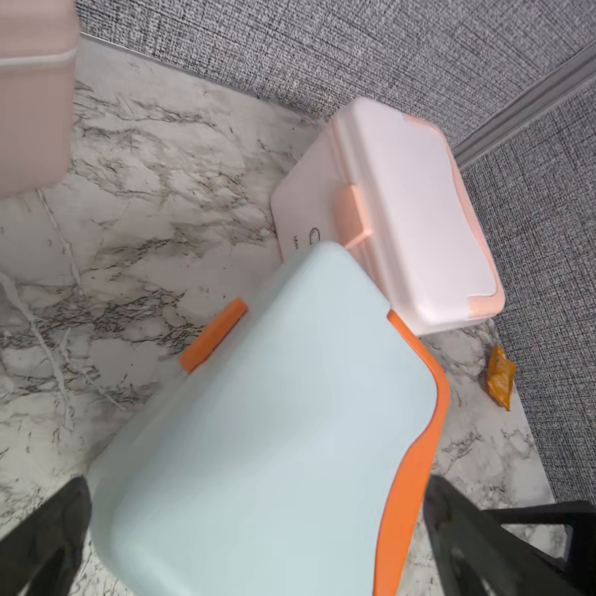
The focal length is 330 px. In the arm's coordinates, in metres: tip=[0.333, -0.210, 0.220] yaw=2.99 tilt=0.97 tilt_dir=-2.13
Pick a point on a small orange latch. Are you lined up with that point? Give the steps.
Small orange latch: at (204, 344)
Going straight down, the gripper lands at: (184, 478)
Error right in the image ~ 0.014 m
Error up in the image ~ 0.062 m
Image right, in the arm's axes = (cos(yaw), sin(yaw)) = (cos(2.99), sin(2.99)) = (-0.989, 0.151)
Image up, in the arm's axes = (-sin(yaw), cos(yaw)) = (-0.151, -0.989)
Move = error right * image right + error up * image up = 0.014 * (-0.989, 0.151) + 0.062 * (-0.151, -0.989) = (-0.023, -0.059) m
New position = tip + move = (0.333, -0.210) + (-0.023, -0.059) = (0.310, -0.269) m
Length of the move = sqrt((-0.023)**2 + (-0.059)**2) = 0.063 m
Lined up (within 0.02 m)? 0.063 >= 0.02, so no
